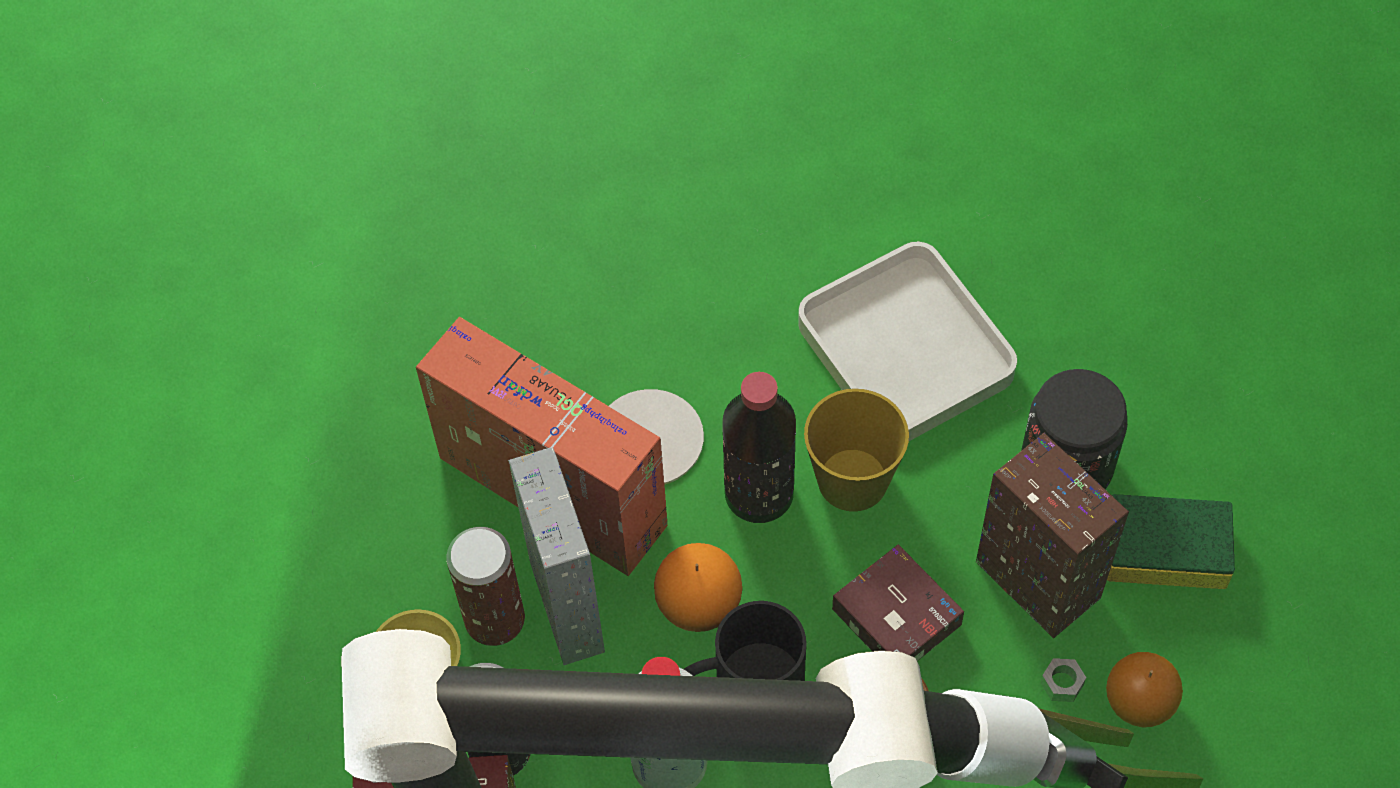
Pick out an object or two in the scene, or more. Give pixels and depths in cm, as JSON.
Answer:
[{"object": "bottle", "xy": [759, 451], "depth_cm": 185.6}, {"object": "tray", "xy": [909, 336], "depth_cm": 206.1}]

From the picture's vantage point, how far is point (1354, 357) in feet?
6.70

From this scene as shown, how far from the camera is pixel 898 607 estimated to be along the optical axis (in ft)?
6.22

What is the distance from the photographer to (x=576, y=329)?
207.7 centimetres

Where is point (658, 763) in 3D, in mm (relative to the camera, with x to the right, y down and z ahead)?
(-33, 298, 1779)

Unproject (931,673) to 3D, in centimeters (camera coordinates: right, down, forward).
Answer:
(19.9, 24.0, 189.7)

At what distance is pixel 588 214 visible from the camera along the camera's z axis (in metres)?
2.14

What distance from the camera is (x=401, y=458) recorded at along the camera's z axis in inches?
79.25

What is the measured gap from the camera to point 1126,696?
6.006ft

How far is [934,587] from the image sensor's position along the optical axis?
190.3cm

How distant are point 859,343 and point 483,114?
45.6 centimetres

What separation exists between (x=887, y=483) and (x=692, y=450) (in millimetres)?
186

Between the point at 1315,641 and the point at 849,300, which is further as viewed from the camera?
the point at 849,300

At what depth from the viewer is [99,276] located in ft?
6.95

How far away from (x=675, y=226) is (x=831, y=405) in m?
0.29

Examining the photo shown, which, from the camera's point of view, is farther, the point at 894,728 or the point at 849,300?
the point at 849,300

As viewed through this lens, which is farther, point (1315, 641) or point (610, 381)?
point (610, 381)

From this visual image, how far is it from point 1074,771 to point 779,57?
3.210 feet
